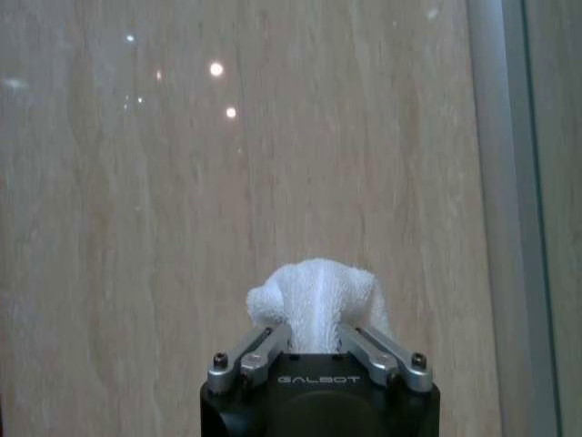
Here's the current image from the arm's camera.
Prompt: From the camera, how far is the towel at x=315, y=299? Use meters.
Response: 0.176

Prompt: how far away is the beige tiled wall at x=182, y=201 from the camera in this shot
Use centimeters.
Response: 28.3

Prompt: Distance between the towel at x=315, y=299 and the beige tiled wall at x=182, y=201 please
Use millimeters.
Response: 169

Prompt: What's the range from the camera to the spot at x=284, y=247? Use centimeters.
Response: 29.1

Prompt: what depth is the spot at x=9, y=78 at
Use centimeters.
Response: 27.2

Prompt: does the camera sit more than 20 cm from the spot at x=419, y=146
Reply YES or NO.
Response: YES

